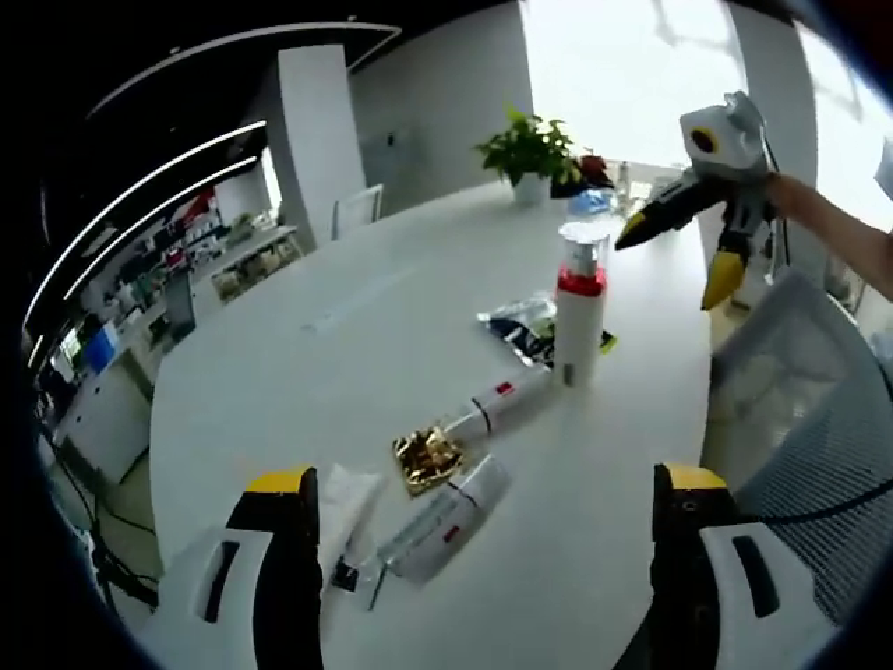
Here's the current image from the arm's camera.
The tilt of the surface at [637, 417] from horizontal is 0 deg.
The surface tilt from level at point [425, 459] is 2 deg.
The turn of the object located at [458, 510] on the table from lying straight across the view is 45 deg.
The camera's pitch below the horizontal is 35 deg.
